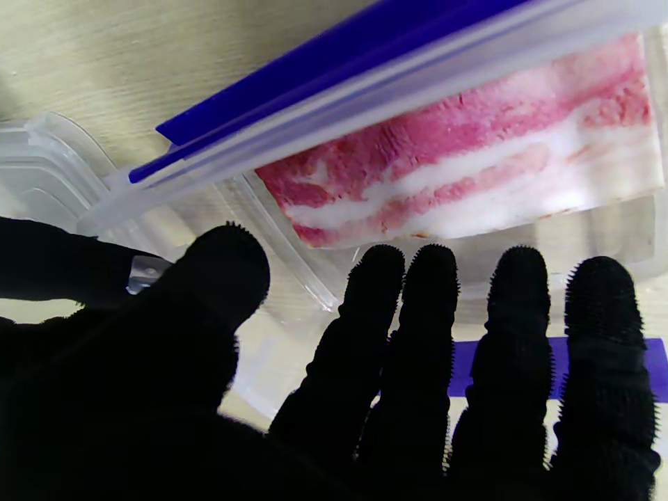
- Do you think the surface at (585, 275) or the surface at (47, 135) is closer to the camera?
A. the surface at (585, 275)
B. the surface at (47, 135)
- A
- Do you think the surface at (664, 418) or the surface at (154, 59) is closer to the camera?
A. the surface at (664, 418)
B. the surface at (154, 59)
- B
- Do you think the surface at (522, 202) or the surface at (312, 216) is closer to the camera?
A. the surface at (522, 202)
B. the surface at (312, 216)
- A
